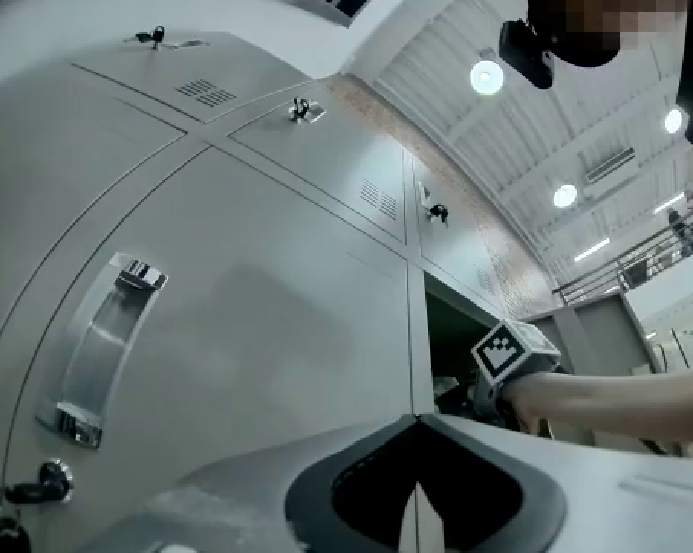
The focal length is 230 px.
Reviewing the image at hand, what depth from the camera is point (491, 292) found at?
16.15 inches

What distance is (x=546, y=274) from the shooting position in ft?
11.779

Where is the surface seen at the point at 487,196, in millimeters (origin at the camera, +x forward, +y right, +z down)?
(3510, 2426, -1501)

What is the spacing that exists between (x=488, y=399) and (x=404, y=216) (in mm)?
291

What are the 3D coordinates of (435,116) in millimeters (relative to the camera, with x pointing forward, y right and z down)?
(3187, 1298, -2651)

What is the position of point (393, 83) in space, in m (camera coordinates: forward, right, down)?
(2.993, 0.562, -3.016)

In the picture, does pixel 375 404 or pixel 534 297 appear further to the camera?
pixel 534 297

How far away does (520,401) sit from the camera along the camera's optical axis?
0.172 meters

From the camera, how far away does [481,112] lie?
2861mm

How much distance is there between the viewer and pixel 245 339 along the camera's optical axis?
0.142 meters

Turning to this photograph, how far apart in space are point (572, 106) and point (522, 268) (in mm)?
3170

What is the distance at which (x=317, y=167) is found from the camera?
292 millimetres

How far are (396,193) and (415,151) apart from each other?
223.7 centimetres

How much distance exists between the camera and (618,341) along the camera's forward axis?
207mm

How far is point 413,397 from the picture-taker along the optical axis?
0.585 feet

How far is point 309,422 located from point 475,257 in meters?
0.464

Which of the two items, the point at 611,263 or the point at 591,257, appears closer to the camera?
the point at 611,263

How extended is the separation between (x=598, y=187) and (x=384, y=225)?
5590mm

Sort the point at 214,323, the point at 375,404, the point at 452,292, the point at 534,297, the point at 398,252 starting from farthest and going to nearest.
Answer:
the point at 534,297, the point at 452,292, the point at 398,252, the point at 375,404, the point at 214,323

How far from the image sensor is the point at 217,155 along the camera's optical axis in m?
0.211

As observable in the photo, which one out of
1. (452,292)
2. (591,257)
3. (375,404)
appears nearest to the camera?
(375,404)

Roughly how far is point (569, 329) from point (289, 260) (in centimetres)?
45.1
